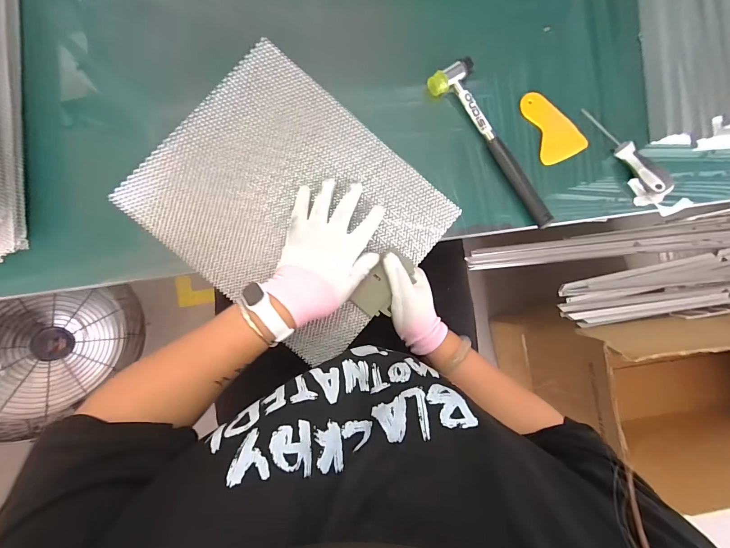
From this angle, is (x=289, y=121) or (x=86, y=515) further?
(x=289, y=121)

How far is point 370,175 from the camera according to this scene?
438mm

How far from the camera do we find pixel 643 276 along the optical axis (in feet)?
2.150

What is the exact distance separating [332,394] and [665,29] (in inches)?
24.40

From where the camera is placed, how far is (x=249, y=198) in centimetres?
42.8

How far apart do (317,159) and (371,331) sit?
301 mm

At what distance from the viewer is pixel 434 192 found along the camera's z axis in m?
0.443

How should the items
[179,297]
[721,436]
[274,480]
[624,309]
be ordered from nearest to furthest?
1. [274,480]
2. [624,309]
3. [721,436]
4. [179,297]

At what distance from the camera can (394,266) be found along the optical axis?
0.413m

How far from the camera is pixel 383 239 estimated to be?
1.423 feet

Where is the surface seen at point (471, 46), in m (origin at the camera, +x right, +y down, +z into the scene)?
(0.232, -0.496, 0.741)

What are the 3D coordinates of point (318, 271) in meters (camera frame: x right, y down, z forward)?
(-0.054, -0.003, 0.394)

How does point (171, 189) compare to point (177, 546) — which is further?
point (171, 189)

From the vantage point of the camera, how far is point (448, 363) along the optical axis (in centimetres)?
41.8

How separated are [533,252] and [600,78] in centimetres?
30.7

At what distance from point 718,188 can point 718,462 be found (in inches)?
26.56

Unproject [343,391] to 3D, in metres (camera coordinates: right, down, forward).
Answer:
(-0.019, 0.105, 0.302)

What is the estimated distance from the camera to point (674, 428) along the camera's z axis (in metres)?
0.877

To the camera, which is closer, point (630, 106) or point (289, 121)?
point (289, 121)

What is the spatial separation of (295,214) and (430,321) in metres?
0.213

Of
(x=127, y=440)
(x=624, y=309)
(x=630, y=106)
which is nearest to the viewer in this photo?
(x=127, y=440)

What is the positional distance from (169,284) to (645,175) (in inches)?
46.78

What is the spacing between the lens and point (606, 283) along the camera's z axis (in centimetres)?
64.2
